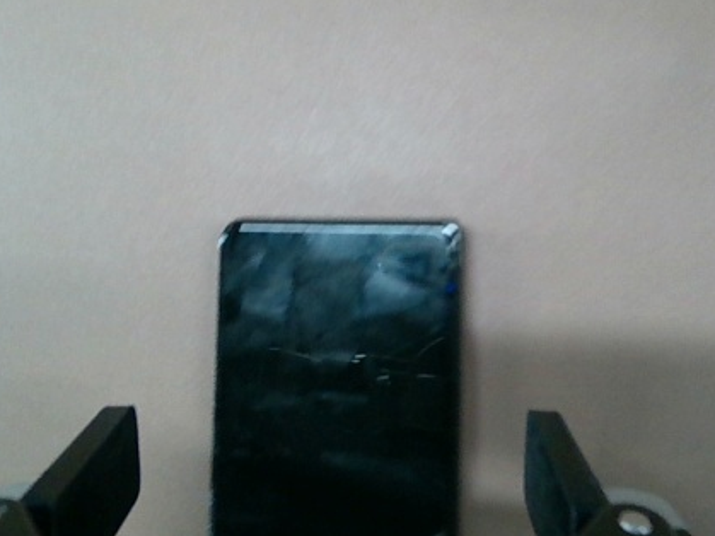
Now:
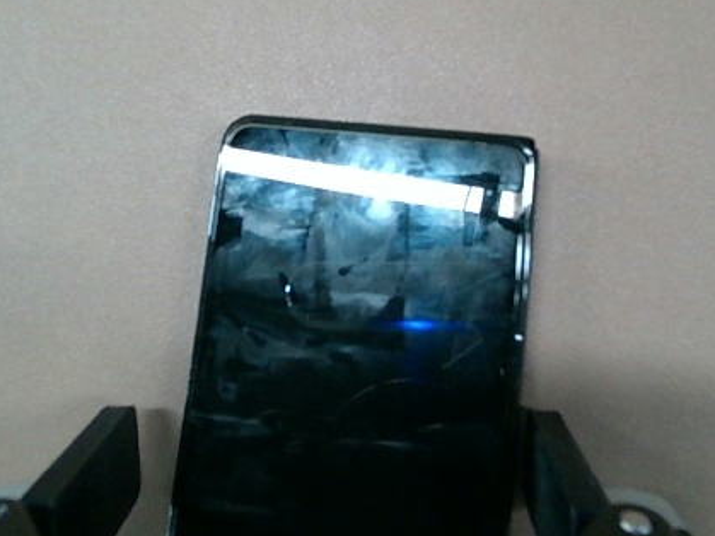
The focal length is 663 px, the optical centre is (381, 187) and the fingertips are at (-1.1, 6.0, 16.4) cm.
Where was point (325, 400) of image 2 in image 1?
[312, 437]
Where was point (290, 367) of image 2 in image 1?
[285, 413]
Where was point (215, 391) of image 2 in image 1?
[232, 428]
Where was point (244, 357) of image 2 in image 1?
[251, 406]
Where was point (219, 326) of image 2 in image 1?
[230, 383]
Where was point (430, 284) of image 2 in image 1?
[384, 341]
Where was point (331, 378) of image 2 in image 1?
[316, 420]
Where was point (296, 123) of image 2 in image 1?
[275, 221]
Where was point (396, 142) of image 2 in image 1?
[351, 234]
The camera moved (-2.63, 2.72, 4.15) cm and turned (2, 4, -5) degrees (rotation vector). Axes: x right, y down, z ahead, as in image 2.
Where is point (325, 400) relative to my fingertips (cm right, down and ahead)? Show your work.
Same point in image 1: (312, 437)
Lens distortion: small
With the camera's turn undone = (312, 437) rotated by (-2, -4, 5) degrees = (240, 457)
Parallax in x = 240 − 325 = -85 px
Pixels from centre = 240 − 381 = -141 px
Depth = (focal length × move right − pixels from centre × move ahead) / parallax = (663 × (-2.63) − (-141) × 4.15) / (-85) = (-1743.69 − (-585.15)) / (-85) = -1158.54 / (-85) = 13.6 cm
Right of the camera = (x − centre x) × depth / focal length = (325 − 381) × 13.6 / 663 = -1.1 cm
Down from the camera = (y − centre y) × depth / focal length = (400 − 187) × 13.6 / 663 = 4.4 cm
From the fingertips = (right, down, depth) − fingertips = (-1.1, 4.4, 13.6) − (-1.1, 6.0, 16.4) = (0.0, -1.6, -2.8) cm
Between the fingers? no
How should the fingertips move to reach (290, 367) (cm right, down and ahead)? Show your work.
Same point in image 1: (285, 413)
Lens distortion: small
With the camera's turn undone = (285, 413) rotated by (-2, -4, 5) degrees = (215, 431)
Parallax in x = 215 − 290 = -75 px
Pixels from centre = 215 − 381 = -166 px
Depth = (focal length × move right − pixels from centre × move ahead) / parallax = (663 × (-2.63) − (-166) × 4.15) / (-75) = (-1743.69 − (-688.9)) / (-75) = -1054.79 / (-75) = 14.1 cm
Right of the camera = (x − centre x) × depth / focal length = (290 − 381) × 14.1 / 663 = -1.9 cm
Down from the camera = (y − centre y) × depth / focal length = (367 − 187) × 14.1 / 663 = 3.8 cm
From the fingertips = (right, down, depth) − fingertips = (-1.9, 3.8, 14.1) − (-1.1, 6.0, 16.4) = (-0.8, -2.2, -2.3) cm
Between the fingers? no
